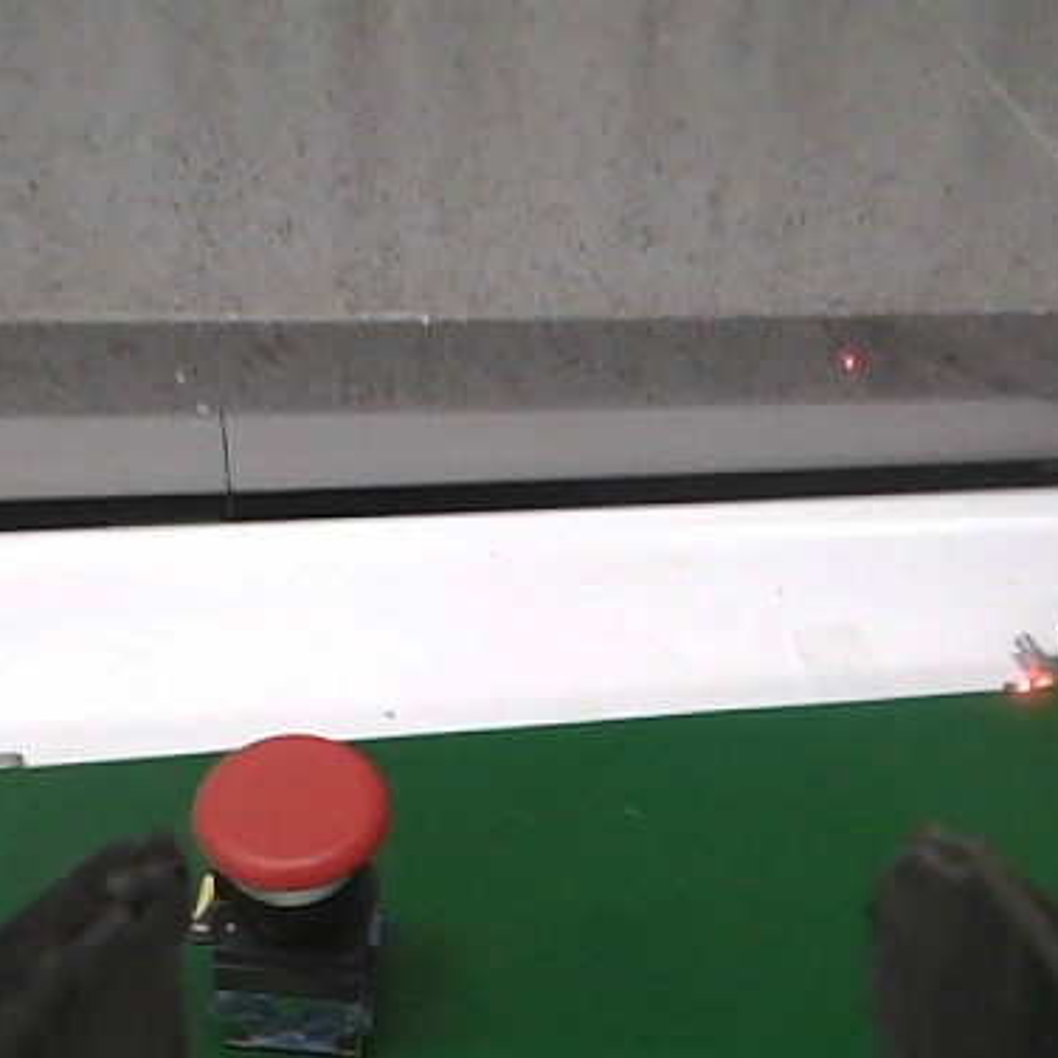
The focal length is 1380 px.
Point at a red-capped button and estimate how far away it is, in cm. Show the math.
Pixel: (288, 814)
Opposite edges: (192, 813), (386, 813)
Apparent span = 386 − 192 = 194 px
Physical span ≈ 3.8 cm
Depth = focal length × physical span ÷ apparent span = 1380 × 3.8 ÷ 194 = 27.0 cm
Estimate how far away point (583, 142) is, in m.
0.608
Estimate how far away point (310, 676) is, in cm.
49.4
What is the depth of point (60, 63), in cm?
61.6
